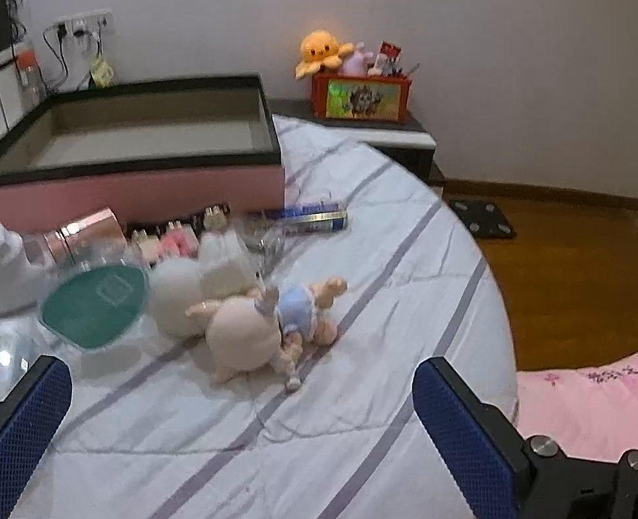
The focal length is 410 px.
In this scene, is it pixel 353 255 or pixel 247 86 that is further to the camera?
pixel 247 86

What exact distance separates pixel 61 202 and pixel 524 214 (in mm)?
1924

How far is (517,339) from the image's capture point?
1.18 metres

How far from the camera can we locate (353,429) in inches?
7.63

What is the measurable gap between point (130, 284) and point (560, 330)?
142.0 cm

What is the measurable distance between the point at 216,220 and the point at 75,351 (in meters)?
0.13

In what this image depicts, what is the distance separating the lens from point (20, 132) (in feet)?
1.14

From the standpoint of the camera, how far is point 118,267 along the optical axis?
0.658 ft

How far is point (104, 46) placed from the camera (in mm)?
1223

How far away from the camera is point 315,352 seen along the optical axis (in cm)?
23.0

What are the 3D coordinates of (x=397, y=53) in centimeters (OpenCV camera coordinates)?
(32.1, -75.0, 137.1)

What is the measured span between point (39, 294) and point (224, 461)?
0.17 metres

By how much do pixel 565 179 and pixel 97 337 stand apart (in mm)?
2255

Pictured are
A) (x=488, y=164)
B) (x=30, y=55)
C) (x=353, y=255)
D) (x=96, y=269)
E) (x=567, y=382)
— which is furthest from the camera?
(x=488, y=164)

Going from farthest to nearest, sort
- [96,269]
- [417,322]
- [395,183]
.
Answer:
[395,183] > [417,322] > [96,269]

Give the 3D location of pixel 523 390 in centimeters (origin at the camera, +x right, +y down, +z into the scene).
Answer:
(24.3, 15.0, 41.7)

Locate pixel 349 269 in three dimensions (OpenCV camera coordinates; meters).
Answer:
(0.022, 0.007, 0.287)

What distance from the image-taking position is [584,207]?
1.94 m

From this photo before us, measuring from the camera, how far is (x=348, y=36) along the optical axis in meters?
1.35

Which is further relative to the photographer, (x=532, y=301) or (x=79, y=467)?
(x=532, y=301)

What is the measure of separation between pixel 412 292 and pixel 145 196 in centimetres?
20.8

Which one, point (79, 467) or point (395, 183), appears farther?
point (395, 183)

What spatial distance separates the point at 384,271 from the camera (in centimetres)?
28.9
